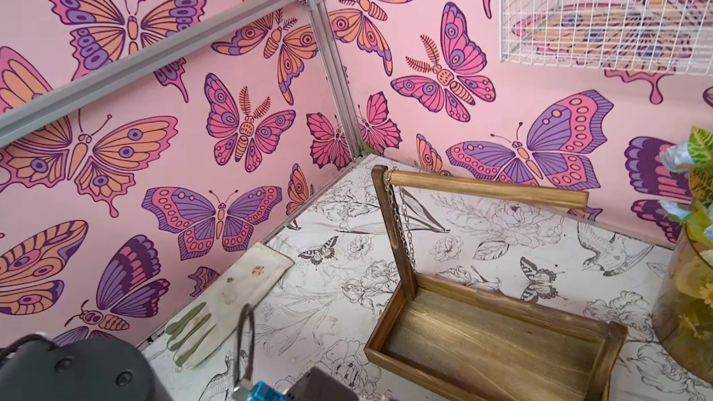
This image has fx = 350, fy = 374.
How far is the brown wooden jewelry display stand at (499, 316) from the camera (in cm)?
47.3
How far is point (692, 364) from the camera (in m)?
0.417
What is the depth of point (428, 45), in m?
0.661
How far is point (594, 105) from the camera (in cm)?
52.7
